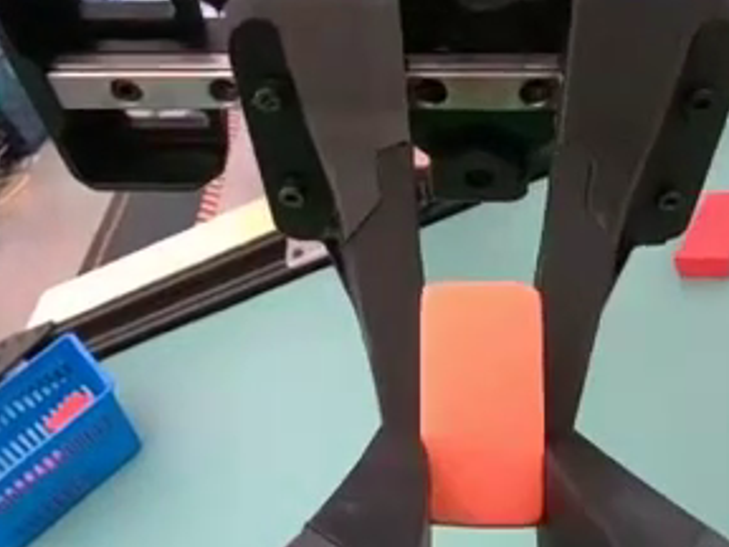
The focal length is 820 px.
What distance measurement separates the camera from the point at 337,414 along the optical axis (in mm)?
496

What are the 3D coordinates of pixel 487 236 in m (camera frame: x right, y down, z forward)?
(0.085, -0.025, 0.567)

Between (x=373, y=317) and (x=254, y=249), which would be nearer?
(x=373, y=317)

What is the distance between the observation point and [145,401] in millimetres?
600

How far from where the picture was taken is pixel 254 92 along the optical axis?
0.158 meters

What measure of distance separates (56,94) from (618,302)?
356mm

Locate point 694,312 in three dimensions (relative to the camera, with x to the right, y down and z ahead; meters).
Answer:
(0.178, 0.021, 0.431)

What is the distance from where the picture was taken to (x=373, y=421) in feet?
1.561

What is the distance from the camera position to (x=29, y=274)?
3242 millimetres

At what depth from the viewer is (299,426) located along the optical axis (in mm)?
503

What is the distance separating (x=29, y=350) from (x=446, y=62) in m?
0.626

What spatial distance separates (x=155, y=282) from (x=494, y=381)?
648 millimetres

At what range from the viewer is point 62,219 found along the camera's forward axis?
140.71 inches

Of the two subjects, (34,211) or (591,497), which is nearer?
(591,497)

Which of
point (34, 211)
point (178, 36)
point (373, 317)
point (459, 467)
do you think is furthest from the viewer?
point (34, 211)

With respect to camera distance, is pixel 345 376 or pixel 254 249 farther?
pixel 254 249

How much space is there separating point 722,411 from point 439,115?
0.270 meters

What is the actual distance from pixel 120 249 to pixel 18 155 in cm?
188.2

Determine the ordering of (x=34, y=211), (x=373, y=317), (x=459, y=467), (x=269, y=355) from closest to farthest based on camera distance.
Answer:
(x=459, y=467), (x=373, y=317), (x=269, y=355), (x=34, y=211)

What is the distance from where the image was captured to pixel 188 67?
17.4 centimetres

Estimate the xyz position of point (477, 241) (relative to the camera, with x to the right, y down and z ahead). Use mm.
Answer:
(78, -21, 566)

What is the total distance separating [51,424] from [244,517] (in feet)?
0.712

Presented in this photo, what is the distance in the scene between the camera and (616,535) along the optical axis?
7.1 centimetres
